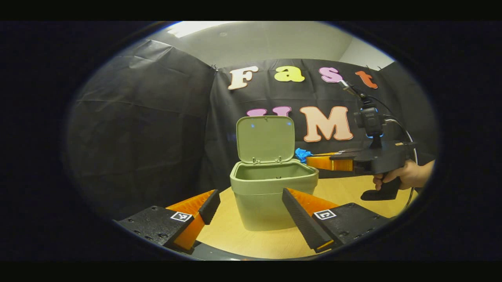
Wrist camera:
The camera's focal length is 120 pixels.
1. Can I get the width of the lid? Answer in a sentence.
It measures about 19.8 cm.
